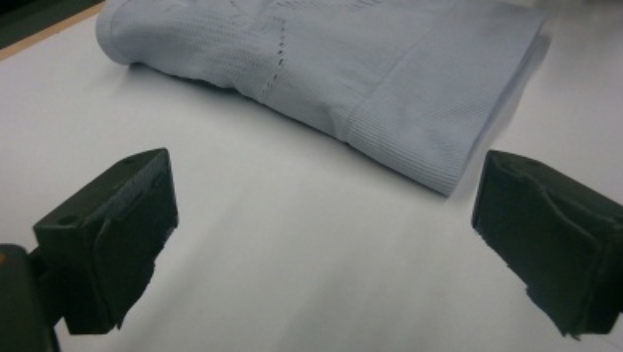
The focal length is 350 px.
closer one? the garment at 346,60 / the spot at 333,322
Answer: spot at 333,322
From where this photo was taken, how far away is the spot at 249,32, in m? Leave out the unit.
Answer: 0.207
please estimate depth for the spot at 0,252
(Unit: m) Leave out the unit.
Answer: 0.061
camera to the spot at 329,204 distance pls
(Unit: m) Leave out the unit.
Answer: 0.166
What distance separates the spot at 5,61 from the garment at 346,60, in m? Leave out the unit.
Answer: 0.338
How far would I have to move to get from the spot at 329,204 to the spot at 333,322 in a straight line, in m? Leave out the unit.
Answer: 0.056
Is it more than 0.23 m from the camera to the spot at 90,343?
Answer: No
